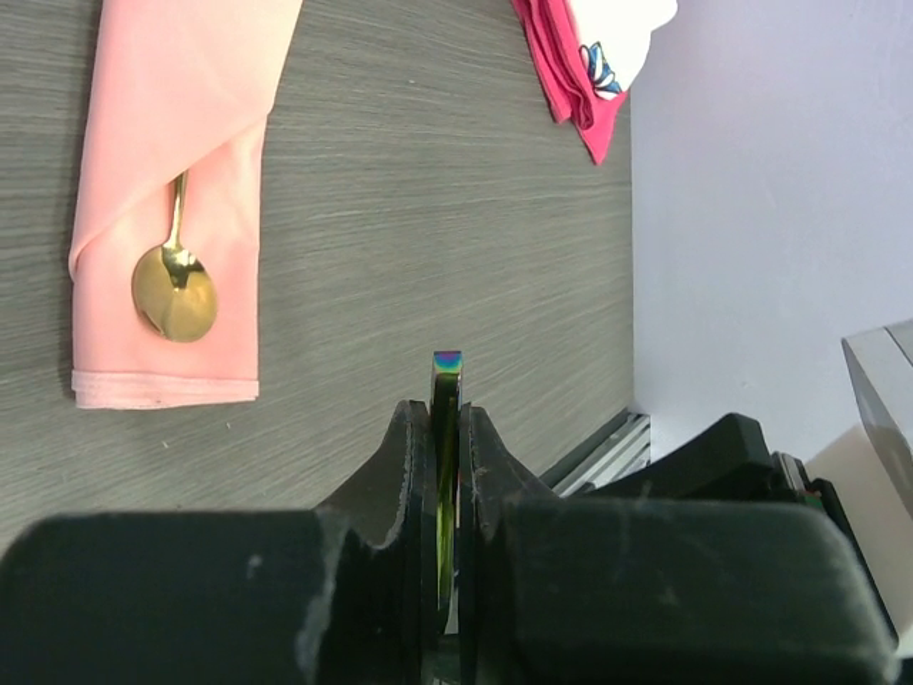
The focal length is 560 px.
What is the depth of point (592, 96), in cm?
55.5
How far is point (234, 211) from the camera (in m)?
0.291
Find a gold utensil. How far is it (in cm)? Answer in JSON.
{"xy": [173, 286], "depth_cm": 25.2}
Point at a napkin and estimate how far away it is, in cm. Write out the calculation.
Location: (189, 70)
Edges: (79, 191), (258, 211)
Span in the image = √((258 − 79)² + (211 − 191)²) = 180 px
Actual span ≈ 8.5 cm
Distance from the camera = focal length × actual span ÷ span in the image = 560 × 8.5 ÷ 180 = 26.4 cm
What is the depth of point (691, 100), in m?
0.694
